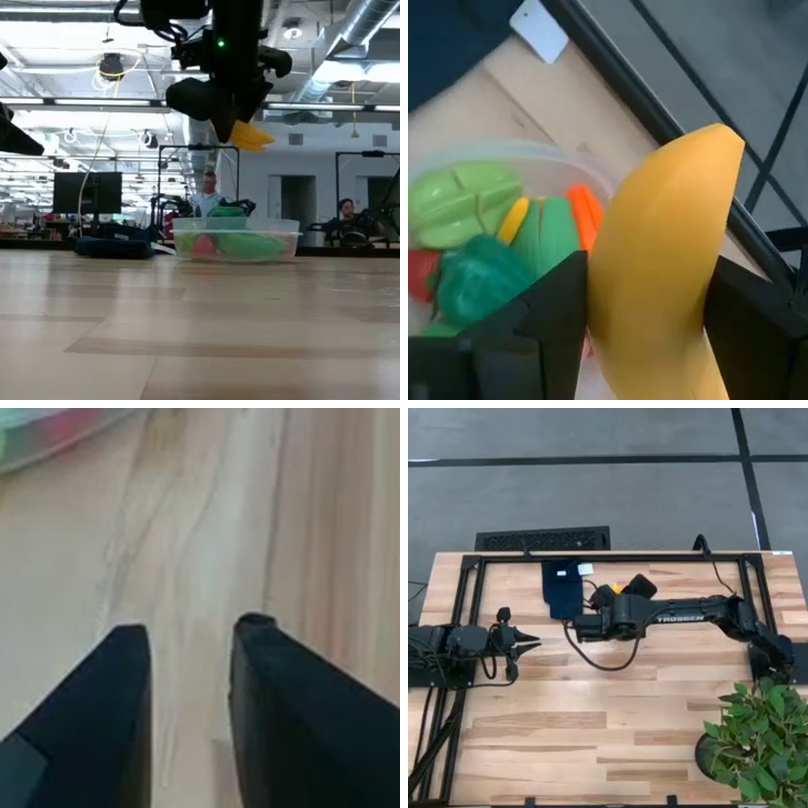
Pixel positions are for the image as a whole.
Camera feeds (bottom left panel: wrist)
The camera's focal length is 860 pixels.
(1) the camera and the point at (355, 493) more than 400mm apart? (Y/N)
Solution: N.
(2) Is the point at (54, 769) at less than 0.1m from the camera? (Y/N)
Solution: Y.
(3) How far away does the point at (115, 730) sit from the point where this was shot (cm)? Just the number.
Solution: 7.6
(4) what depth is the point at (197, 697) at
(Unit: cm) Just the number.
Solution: 25.6
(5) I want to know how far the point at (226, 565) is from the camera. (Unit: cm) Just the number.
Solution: 28.8
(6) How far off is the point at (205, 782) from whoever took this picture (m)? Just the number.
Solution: 0.239
